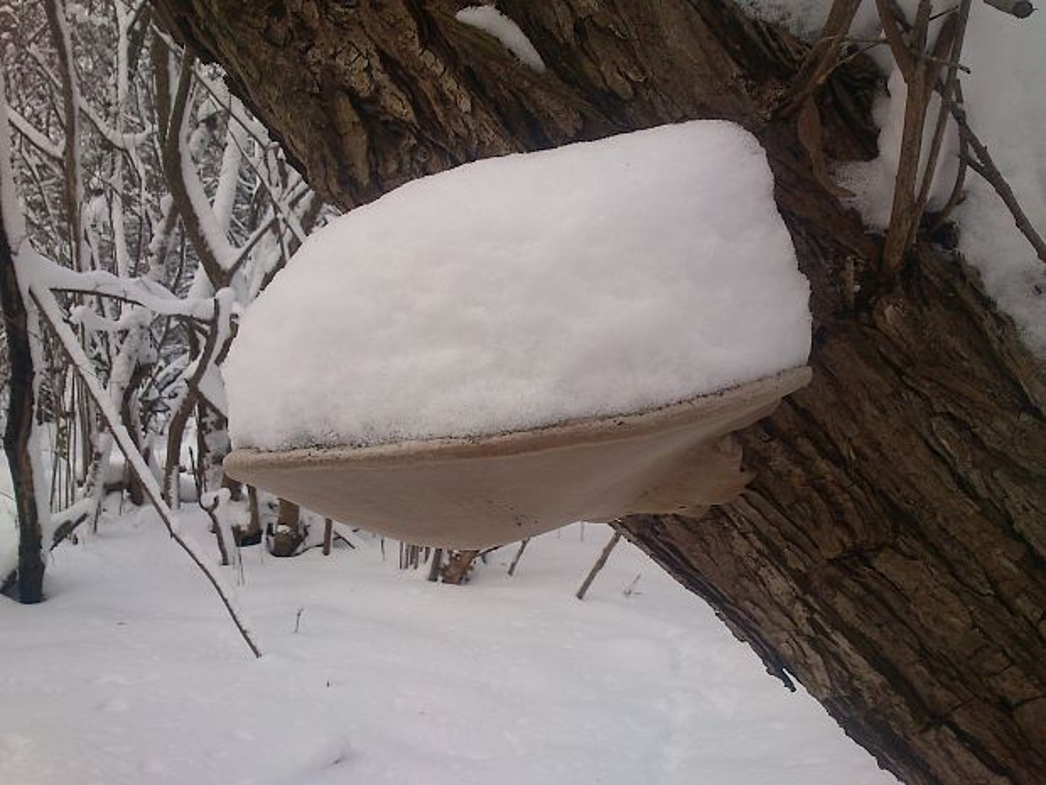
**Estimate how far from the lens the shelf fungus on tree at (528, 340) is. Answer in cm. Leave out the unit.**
50.2

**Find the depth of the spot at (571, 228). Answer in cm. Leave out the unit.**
51.4

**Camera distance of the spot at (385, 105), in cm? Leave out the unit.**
63.9

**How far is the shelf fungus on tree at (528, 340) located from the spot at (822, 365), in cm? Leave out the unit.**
16.4

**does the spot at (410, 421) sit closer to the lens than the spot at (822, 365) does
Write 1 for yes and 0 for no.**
1

